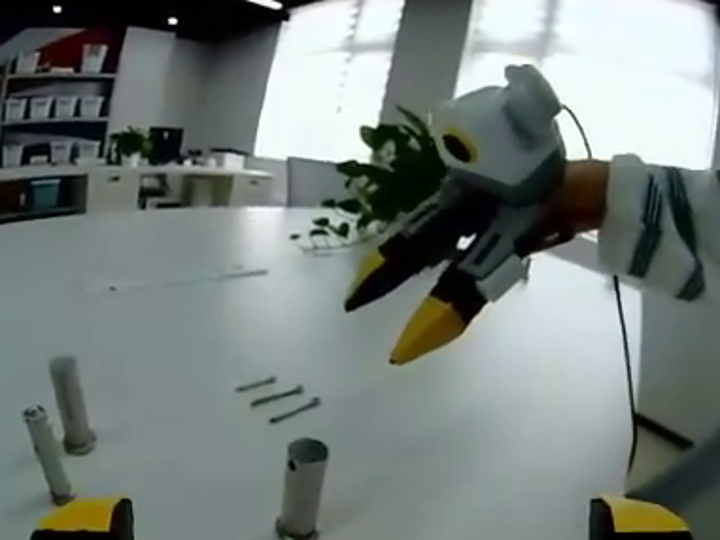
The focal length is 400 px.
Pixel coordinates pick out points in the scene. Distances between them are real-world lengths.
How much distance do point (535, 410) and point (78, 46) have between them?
5675mm

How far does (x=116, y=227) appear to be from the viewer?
0.766 m

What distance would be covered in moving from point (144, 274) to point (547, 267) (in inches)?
51.83

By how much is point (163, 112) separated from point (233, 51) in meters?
1.213

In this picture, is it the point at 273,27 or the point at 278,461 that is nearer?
the point at 278,461

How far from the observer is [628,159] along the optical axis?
0.235 m

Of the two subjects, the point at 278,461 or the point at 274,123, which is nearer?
the point at 278,461

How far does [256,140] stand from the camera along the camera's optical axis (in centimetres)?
424.4

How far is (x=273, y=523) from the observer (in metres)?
0.190

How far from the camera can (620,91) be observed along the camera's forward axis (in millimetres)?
1914

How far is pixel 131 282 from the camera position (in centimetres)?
48.9

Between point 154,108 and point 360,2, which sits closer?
point 360,2

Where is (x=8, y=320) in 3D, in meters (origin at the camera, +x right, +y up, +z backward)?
(-0.396, -0.037, -0.320)

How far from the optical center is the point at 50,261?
508mm

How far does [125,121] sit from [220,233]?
4.706m

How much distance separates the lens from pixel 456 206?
273mm

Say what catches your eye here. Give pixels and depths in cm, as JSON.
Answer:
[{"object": "plant", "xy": [384, 182], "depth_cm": 89.2}]

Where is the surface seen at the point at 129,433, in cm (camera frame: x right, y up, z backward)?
(-16.3, -10.9, -23.0)
